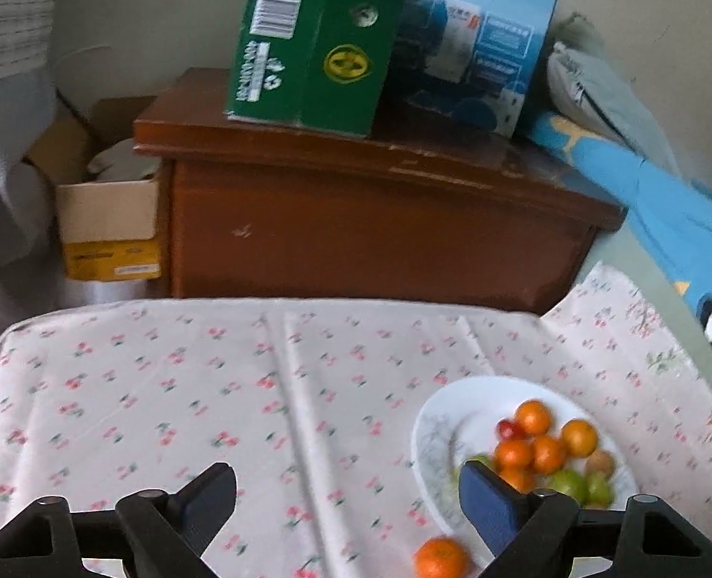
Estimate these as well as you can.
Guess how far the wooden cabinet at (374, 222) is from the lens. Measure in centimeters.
Depth: 41.4 cm.
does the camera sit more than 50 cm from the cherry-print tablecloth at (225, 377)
nope
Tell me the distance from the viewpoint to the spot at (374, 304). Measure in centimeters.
I'd estimate 45.6 cm.
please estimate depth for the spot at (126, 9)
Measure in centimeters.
That's 57.1 cm.
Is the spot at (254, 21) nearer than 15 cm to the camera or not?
nope
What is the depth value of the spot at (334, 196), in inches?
I'd say 15.4 in.
